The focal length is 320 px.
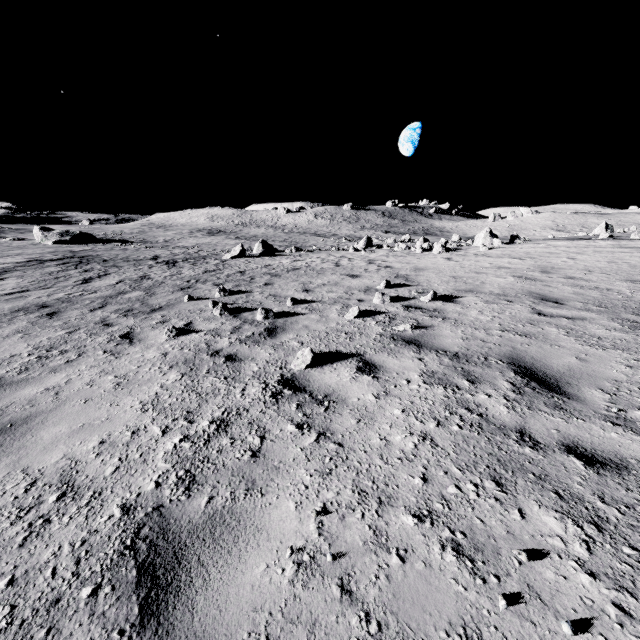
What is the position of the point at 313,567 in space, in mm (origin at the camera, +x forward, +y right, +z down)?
(1767, -36, 1366)

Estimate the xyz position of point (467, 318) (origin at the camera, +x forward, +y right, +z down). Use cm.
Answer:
(602, 277, -3)

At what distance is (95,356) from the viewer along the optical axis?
5156mm

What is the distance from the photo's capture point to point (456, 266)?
12.4 m

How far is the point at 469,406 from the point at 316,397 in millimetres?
1571

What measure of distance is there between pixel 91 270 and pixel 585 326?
22293mm

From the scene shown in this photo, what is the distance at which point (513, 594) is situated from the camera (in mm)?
1598

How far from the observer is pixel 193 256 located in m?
27.3

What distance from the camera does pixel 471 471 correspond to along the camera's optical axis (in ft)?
7.81

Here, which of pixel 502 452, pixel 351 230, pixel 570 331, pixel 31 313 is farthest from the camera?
pixel 351 230

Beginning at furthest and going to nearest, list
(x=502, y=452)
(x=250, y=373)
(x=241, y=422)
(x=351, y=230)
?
(x=351, y=230) → (x=250, y=373) → (x=241, y=422) → (x=502, y=452)

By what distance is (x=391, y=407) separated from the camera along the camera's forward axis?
3.26m

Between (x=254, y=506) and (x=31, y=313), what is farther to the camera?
(x=31, y=313)

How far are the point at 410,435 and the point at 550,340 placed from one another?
3.34 meters

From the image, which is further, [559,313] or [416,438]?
[559,313]

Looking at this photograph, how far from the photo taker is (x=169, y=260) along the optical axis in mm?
24109

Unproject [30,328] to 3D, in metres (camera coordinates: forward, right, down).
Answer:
(7.09, -6.41, 0.19)

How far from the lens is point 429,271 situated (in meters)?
11.8

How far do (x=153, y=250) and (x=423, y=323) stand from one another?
33.8 meters

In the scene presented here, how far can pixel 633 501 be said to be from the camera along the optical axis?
2.08m

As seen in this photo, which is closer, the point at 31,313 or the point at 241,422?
the point at 241,422

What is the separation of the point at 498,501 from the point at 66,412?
4198 mm

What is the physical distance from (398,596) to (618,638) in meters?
0.95
